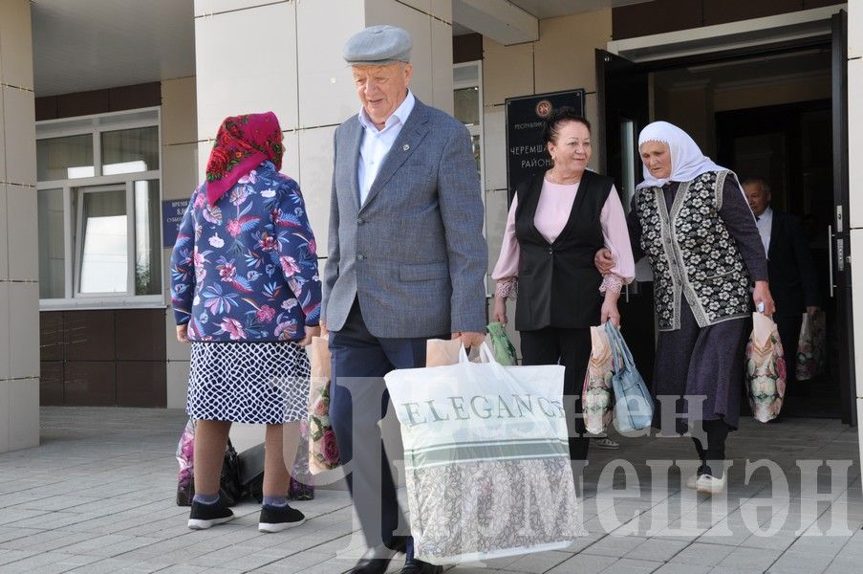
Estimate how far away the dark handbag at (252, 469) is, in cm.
513.7
